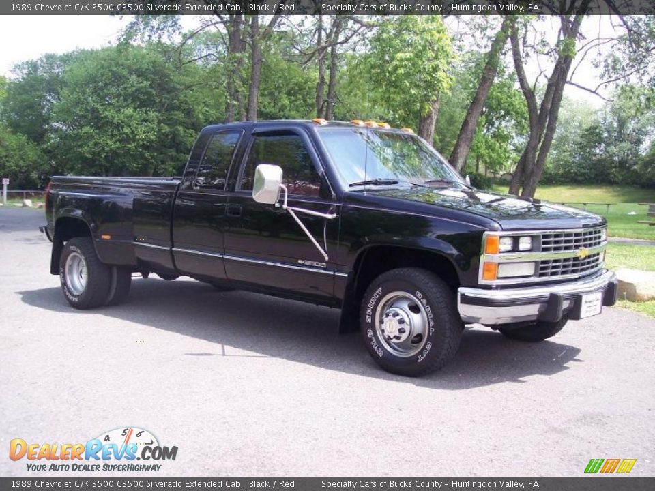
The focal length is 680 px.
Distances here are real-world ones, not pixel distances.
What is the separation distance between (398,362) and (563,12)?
1464 cm

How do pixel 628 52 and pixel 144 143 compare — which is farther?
pixel 144 143

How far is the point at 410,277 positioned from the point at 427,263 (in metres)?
0.31

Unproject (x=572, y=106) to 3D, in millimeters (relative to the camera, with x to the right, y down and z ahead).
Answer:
(27260, -15507, 75125)

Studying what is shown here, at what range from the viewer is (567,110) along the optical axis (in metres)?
74.4

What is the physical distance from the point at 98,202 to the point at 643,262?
9839 millimetres

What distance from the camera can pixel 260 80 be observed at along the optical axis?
25.2m

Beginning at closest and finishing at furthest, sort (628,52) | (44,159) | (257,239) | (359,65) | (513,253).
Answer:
(513,253), (257,239), (359,65), (628,52), (44,159)

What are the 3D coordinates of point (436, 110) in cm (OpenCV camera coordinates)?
(230, -286, 1428)

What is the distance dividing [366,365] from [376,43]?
10.2 m

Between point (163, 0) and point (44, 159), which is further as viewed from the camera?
point (44, 159)

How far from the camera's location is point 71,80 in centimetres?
4300

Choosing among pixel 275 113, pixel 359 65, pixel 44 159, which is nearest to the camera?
pixel 359 65

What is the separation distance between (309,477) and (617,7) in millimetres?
18342

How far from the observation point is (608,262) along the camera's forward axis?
12445 millimetres

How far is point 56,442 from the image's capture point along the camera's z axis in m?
4.00

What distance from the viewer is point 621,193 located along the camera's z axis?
204 feet

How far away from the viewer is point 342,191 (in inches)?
221

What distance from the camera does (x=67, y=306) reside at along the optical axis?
799 centimetres

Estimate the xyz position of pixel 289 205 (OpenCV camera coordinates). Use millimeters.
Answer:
(-330, -347, 5883)

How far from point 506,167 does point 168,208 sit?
59.8m

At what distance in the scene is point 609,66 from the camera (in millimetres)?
20141

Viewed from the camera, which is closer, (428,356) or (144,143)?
(428,356)
